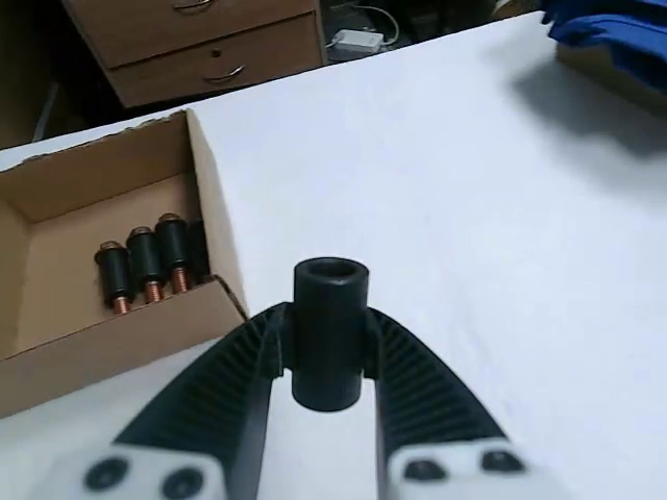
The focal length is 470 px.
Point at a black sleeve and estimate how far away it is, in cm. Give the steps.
Pixel: (330, 286)
Opposite edges: (322, 257), (334, 412)
Apparent span = √((334 − 322)² + (412 − 257)²) = 155 px
Physical span ≈ 4.4 cm
Depth = focal length × physical span / apparent span = 470 × 4.4 / 155 = 13.3 cm
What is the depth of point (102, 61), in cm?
97.5
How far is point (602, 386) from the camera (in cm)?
21.8
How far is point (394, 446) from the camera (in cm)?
8.2
